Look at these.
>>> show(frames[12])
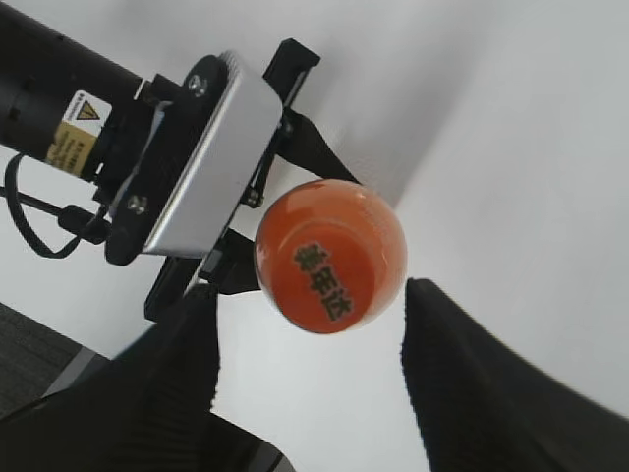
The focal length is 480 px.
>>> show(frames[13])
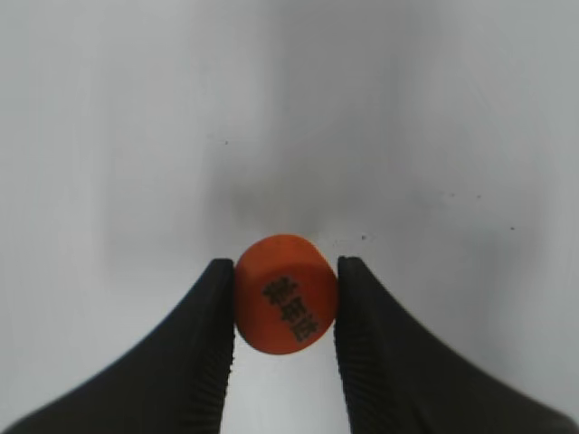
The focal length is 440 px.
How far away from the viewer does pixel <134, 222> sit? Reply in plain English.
By my estimate, pixel <134, 222> is 0.148 m from the camera.

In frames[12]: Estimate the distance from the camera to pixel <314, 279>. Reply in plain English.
By my estimate, pixel <314, 279> is 0.124 m from the camera.

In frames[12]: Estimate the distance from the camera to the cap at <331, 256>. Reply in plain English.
The range from the camera to the cap at <331, 256> is 0.124 m.

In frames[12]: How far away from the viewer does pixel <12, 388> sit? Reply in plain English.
The distance from the camera to pixel <12, 388> is 1.216 m.

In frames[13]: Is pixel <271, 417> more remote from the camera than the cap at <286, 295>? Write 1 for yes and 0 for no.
1

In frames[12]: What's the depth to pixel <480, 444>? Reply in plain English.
Relative to the camera, pixel <480, 444> sits at a depth of 0.073 m.

